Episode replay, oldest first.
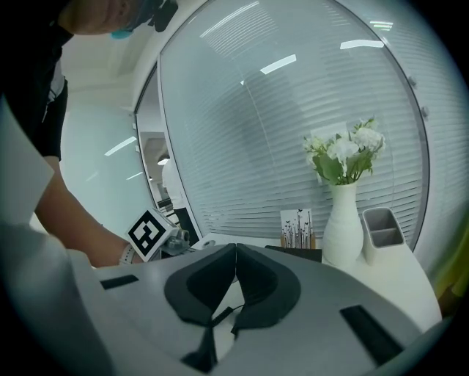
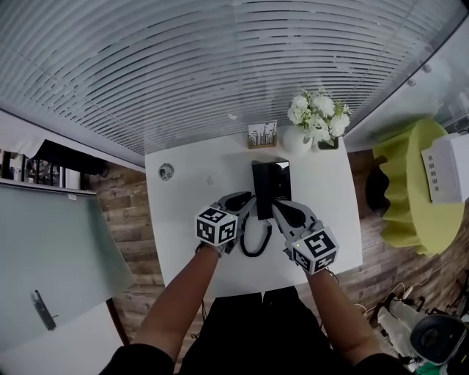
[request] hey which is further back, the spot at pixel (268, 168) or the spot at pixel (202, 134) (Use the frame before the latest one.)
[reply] spot at pixel (202, 134)
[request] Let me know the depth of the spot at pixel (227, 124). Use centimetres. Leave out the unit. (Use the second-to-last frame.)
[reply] 39.6
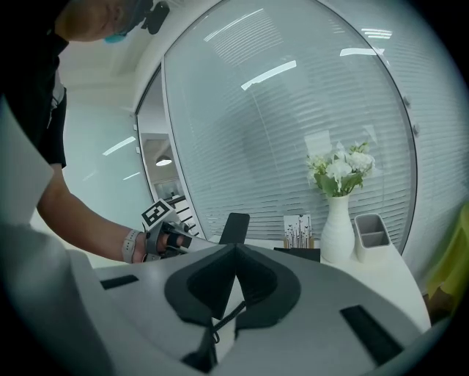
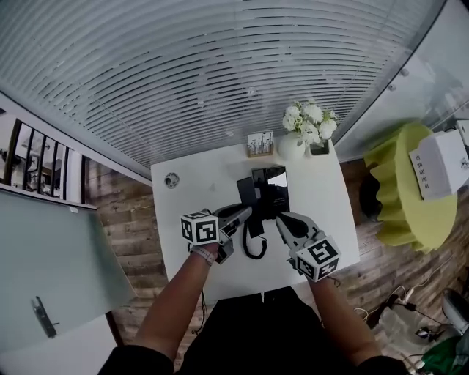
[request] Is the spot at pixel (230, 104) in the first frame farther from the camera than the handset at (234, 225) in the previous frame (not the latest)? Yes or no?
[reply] yes
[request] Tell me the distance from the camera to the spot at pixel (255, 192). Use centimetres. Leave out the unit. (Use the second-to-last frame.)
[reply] 45.5
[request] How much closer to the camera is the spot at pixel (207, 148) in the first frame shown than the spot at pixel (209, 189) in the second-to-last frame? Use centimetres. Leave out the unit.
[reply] 11.0
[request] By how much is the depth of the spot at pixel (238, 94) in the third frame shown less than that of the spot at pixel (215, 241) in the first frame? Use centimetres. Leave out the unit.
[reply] 12.1
